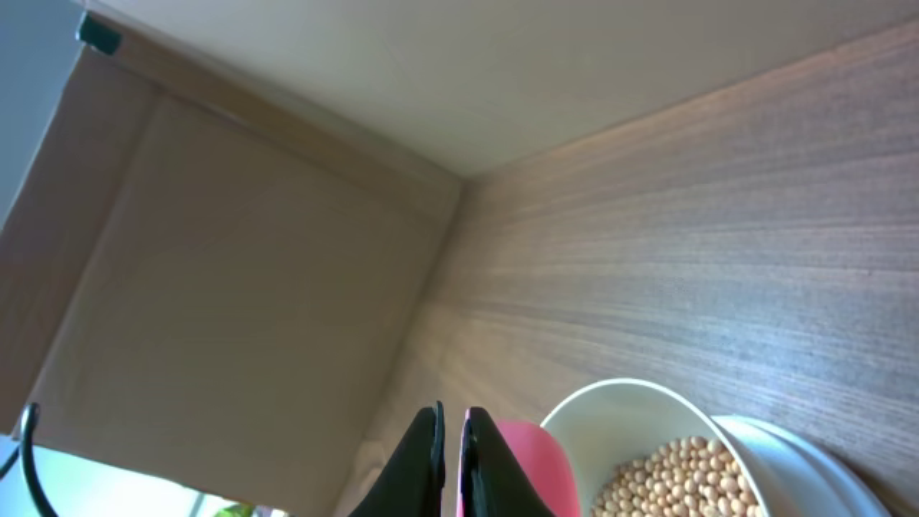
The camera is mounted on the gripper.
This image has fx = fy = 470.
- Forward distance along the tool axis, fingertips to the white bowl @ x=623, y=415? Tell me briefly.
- Something like 12.9 cm.
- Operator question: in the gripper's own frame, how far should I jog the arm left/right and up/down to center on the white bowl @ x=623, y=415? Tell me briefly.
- You'd move 9.4 cm to the right and 11.7 cm down.
